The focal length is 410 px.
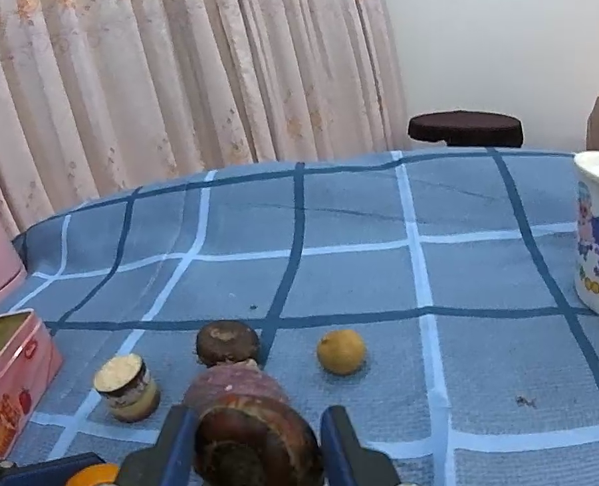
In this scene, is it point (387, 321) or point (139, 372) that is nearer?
point (139, 372)

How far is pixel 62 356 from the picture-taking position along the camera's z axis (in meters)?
0.271

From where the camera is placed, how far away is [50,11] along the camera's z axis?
3.033 ft

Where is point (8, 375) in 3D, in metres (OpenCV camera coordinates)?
(-0.190, 0.080, 0.207)

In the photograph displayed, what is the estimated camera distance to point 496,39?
1969mm

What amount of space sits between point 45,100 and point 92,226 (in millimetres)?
795

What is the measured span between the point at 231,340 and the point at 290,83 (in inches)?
66.56

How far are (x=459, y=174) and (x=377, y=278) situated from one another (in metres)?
0.151

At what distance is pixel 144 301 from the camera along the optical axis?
32.9 cm

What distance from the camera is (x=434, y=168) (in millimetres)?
380

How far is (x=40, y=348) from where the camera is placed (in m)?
0.247

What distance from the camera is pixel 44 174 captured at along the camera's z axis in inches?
40.02

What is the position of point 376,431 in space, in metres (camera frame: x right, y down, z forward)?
(0.038, 0.087, 0.174)

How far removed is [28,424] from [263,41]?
1679mm

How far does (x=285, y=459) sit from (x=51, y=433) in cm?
18.2

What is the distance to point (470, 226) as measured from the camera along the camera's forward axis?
339 mm

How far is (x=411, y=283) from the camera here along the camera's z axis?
0.287 metres

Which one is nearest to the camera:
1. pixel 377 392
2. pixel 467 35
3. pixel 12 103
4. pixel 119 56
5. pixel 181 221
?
pixel 377 392

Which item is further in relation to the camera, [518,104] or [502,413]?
[518,104]

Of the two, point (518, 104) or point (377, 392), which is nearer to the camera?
point (377, 392)

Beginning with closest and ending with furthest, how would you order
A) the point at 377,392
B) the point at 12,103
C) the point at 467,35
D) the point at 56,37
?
the point at 377,392, the point at 12,103, the point at 56,37, the point at 467,35

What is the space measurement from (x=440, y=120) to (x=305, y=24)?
0.828 m

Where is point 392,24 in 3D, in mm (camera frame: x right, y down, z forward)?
(610, -1401, 2276)
